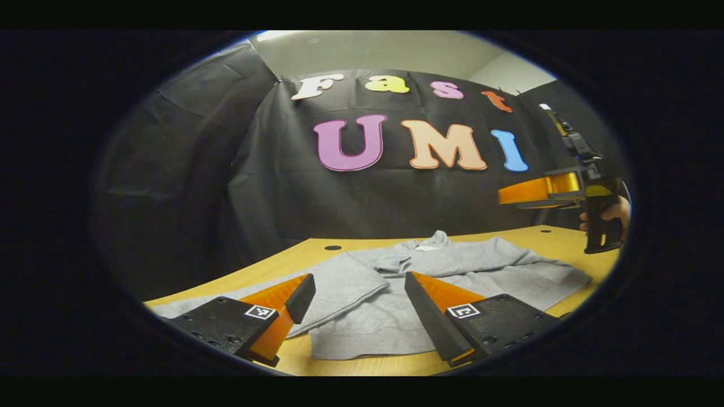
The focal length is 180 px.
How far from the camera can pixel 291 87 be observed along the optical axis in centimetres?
73.8

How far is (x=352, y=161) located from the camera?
2.361ft

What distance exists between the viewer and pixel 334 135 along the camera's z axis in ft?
2.370

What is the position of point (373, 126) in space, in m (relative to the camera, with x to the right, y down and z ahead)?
(0.050, -0.406, 0.717)

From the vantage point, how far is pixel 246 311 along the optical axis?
6.5cm

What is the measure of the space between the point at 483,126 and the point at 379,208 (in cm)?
69.6

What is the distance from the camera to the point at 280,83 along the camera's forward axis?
2.395ft

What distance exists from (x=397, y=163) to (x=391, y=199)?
0.567 feet

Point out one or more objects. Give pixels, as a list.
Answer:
- wooden table [565, 240]
- grey garment [396, 282]

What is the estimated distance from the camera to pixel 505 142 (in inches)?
23.66

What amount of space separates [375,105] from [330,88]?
0.282 m

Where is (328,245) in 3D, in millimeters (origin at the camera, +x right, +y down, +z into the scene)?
(-122, 151, 634)

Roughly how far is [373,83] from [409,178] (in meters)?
0.641

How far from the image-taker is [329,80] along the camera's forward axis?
75.2 centimetres

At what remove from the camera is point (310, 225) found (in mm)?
737
